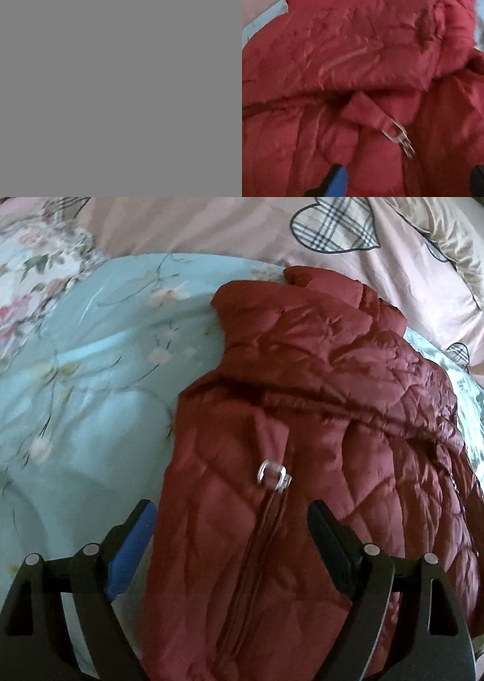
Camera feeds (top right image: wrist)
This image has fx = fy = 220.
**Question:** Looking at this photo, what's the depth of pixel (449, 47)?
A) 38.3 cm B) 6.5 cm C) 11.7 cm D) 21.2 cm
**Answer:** D) 21.2 cm

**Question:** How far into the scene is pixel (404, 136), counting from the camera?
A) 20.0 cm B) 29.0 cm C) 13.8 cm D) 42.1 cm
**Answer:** A) 20.0 cm

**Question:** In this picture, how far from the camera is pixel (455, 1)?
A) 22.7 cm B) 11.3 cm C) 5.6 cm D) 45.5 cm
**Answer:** A) 22.7 cm

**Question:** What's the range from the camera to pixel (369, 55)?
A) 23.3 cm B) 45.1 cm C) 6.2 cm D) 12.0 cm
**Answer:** A) 23.3 cm

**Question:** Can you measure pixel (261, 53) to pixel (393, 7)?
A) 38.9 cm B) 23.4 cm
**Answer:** B) 23.4 cm

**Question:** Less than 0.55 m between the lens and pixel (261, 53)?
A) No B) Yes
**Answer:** B) Yes

